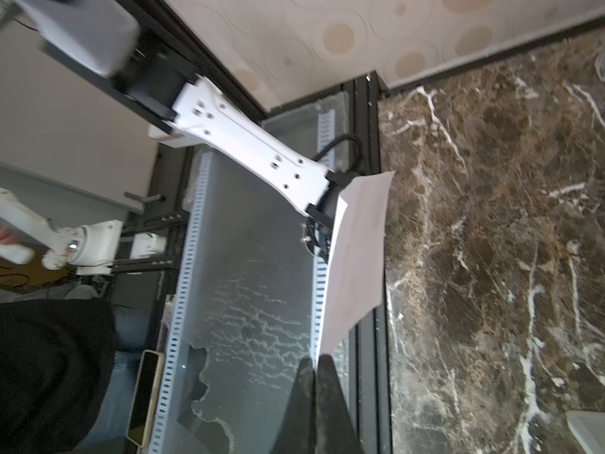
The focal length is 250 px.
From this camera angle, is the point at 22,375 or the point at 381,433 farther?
the point at 22,375

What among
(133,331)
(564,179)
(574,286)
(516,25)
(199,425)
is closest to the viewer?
(574,286)

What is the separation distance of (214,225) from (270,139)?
14.85 inches

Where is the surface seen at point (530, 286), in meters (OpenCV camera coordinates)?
(0.292, 0.070, 0.309)

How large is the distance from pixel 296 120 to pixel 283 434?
596 mm

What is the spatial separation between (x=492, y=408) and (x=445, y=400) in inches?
2.00

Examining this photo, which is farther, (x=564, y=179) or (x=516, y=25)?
(x=516, y=25)

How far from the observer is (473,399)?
309 millimetres

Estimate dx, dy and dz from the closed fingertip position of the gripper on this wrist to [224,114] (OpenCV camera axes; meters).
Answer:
(-0.097, -0.173, 0.206)

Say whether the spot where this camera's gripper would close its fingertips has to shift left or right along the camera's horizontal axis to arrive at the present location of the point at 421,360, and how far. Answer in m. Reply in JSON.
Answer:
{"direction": "right", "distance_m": 0.162}

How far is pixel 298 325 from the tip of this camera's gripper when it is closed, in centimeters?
37.3

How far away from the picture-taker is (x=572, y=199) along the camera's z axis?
0.31 m

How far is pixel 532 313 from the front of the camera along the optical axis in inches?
11.88

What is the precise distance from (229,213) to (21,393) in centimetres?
56.6

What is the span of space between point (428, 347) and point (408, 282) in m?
0.09

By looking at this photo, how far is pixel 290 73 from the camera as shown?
1.790ft

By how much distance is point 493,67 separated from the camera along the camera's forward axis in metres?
0.40

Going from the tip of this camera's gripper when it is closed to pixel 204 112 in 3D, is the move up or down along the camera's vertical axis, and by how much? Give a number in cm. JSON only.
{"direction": "up", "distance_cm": 17.4}

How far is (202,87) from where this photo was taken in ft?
0.98

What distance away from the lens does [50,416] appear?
24.35 inches

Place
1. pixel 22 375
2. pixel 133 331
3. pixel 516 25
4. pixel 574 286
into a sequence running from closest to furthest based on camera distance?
pixel 574 286, pixel 516 25, pixel 22 375, pixel 133 331

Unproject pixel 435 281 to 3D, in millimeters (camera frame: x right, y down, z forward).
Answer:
(197, 74, 364)

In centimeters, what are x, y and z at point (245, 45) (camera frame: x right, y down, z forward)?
(-10.8, -32.8, 49.5)

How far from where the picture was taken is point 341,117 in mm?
527

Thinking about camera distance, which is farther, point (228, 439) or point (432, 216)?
point (228, 439)

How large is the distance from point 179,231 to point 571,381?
0.77 metres

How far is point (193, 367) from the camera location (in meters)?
0.55
